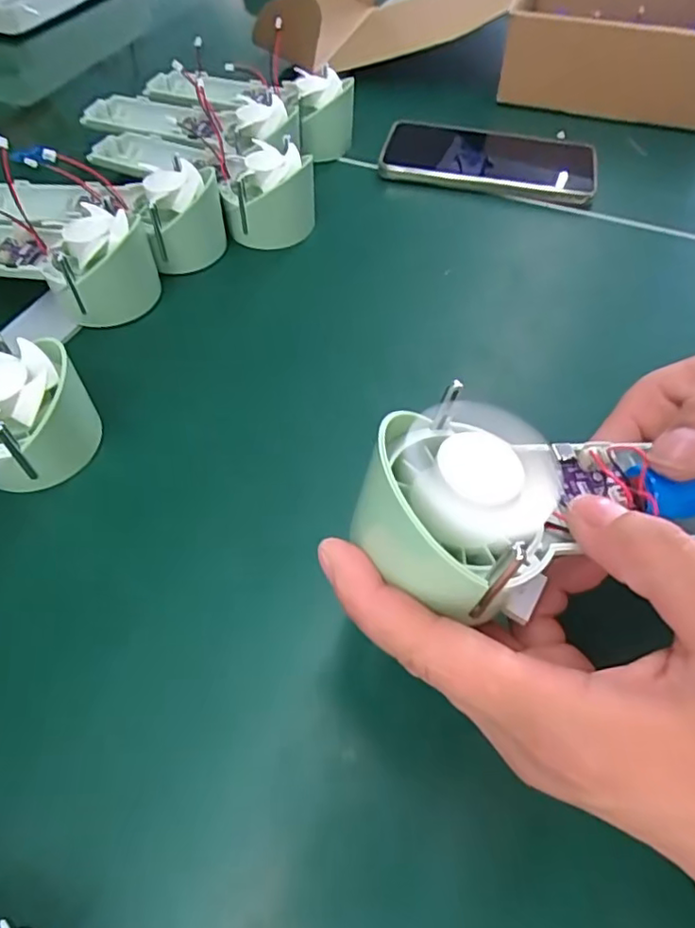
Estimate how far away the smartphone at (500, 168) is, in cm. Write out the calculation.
Edges: (382, 149), (596, 177)
Real size across the view ≈ 17.2 cm
Size in the image = √((596 - 382)² + (177 - 149)²) = 216 px
Focal length ≈ 590 px
Depth = focal length × real size / size in the image = 590 × 17.2 / 216 = 47.0 cm
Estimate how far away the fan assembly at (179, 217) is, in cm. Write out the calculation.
Edges: (180, 157), (180, 276)
Real size across the view ≈ 7.7 cm
Size in the image = 276 - 157 = 119 px
Depth = focal length × real size / size in the image = 590 × 7.7 / 119 = 38.2 cm
